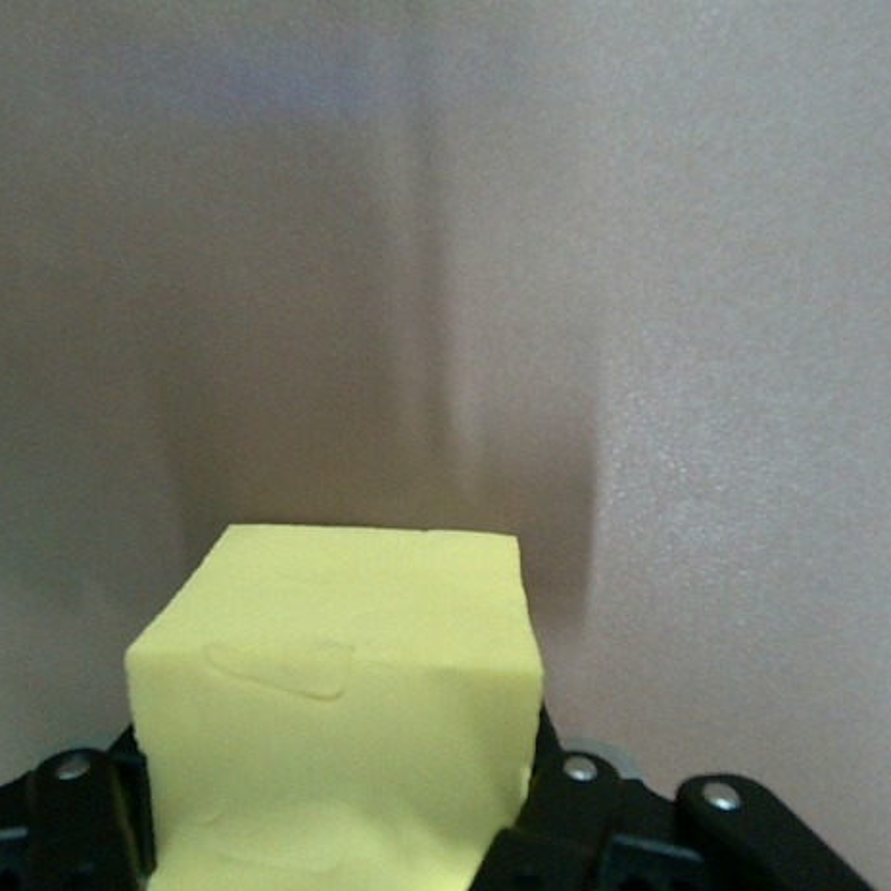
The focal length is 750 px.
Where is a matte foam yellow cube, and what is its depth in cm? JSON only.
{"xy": [335, 690], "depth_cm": 10.7}
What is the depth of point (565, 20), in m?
0.137
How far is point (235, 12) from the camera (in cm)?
14.2
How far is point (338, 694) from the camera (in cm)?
10.7
